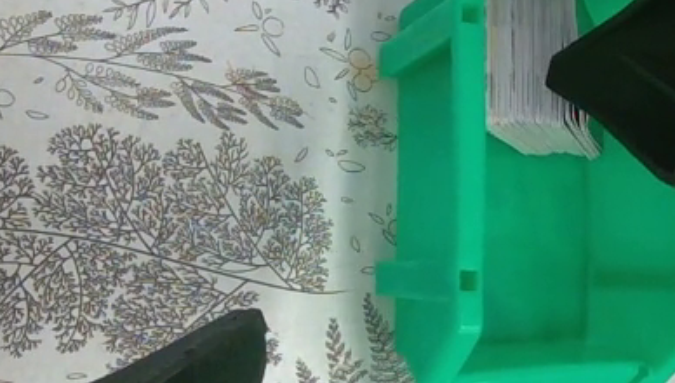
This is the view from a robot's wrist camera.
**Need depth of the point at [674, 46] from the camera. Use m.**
Its depth is about 0.210 m.

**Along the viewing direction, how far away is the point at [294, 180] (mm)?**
Maybe 306 mm.

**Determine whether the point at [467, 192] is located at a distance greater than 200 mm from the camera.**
Yes

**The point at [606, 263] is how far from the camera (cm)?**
The camera is 32.7 cm from the point at [606, 263].

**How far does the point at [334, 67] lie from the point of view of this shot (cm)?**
Somewhere near 31.5 cm.

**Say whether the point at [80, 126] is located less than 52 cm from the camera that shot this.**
Yes

